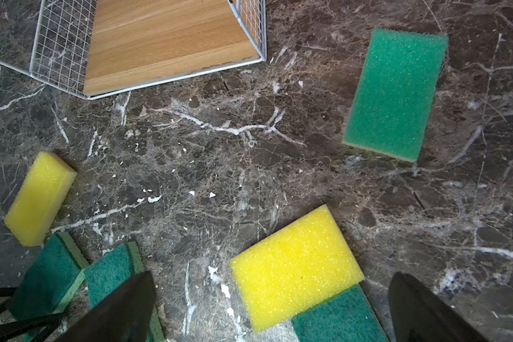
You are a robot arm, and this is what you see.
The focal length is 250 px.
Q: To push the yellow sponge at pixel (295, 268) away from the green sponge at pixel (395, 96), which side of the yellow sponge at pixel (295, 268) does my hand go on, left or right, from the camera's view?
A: Right.
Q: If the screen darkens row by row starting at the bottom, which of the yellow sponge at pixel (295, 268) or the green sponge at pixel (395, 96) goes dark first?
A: The yellow sponge.
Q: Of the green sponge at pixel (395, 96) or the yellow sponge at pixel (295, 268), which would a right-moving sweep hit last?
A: The green sponge.
